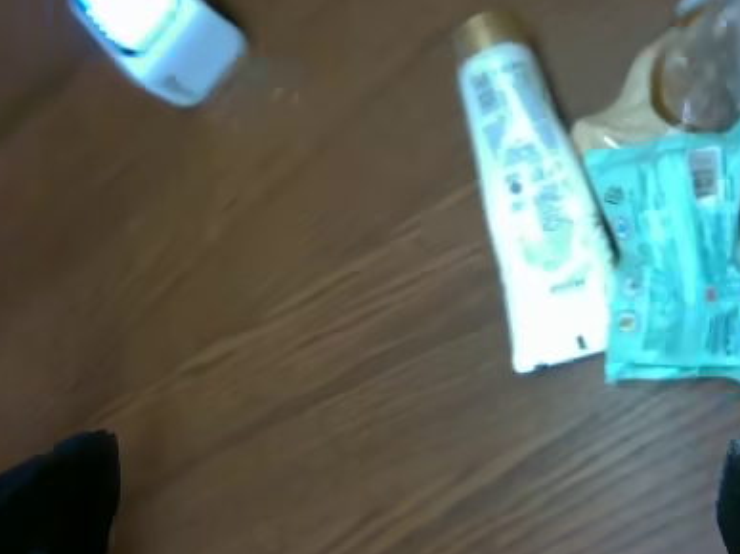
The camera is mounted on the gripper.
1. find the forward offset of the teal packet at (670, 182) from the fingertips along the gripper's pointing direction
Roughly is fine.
0.23 meters
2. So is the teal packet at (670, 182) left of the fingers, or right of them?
Right
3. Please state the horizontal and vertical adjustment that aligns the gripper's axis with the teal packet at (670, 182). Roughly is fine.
Right: 0.13 meters; down: 0.03 meters
